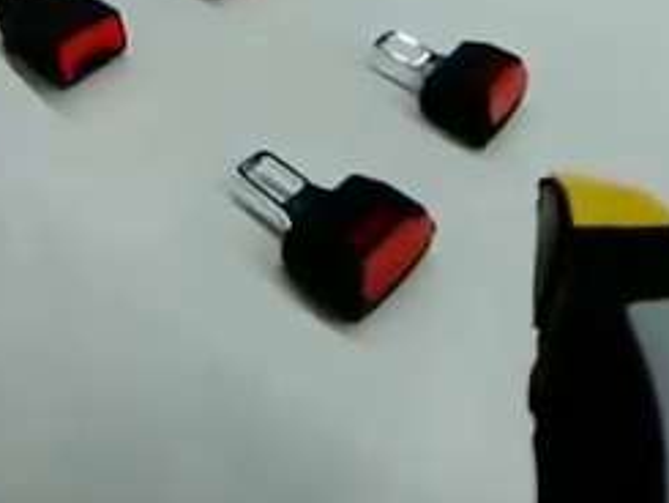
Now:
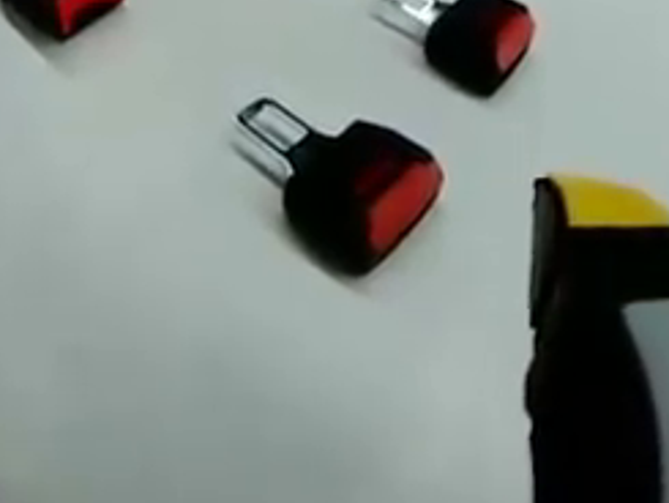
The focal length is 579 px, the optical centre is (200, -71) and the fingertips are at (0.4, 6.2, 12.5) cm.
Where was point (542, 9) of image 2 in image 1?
[535, 60]
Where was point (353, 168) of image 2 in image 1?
[348, 220]
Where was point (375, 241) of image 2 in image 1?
[368, 291]
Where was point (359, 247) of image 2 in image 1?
[353, 296]
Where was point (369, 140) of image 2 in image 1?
[365, 193]
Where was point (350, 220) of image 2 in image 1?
[345, 270]
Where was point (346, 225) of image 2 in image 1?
[341, 275]
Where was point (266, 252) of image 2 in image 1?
[263, 300]
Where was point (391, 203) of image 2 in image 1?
[385, 255]
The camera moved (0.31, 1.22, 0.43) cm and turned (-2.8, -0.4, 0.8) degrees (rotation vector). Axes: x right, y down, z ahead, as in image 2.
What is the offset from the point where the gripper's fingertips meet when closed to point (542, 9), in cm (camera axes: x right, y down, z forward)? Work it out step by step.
Match in image 1: (535, 60)
Lens distortion: too large to triangulate
Depth by eye ≈ 29.9 cm
Right of the camera ≈ 20.4 cm
Down from the camera ≈ 4.8 cm
From the fingertips = (right, down, depth) - fingertips = (20.4, 4.8, 29.9) - (0.4, 6.2, 12.5) = (20.0, -1.4, 17.4) cm
If I closed now, would that point be between the fingertips? no
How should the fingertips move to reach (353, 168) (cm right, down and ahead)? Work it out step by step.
Match in image 1: (348, 220)
Lens distortion: too large to triangulate
Depth by eye ≈ 18.7 cm
Right of the camera ≈ 5.4 cm
Down from the camera ≈ 8.4 cm
From the fingertips = (right, down, depth) - fingertips = (5.4, 8.4, 18.7) - (0.4, 6.2, 12.5) = (5.0, 2.2, 6.2) cm
If I closed now, would that point be between the fingertips? no
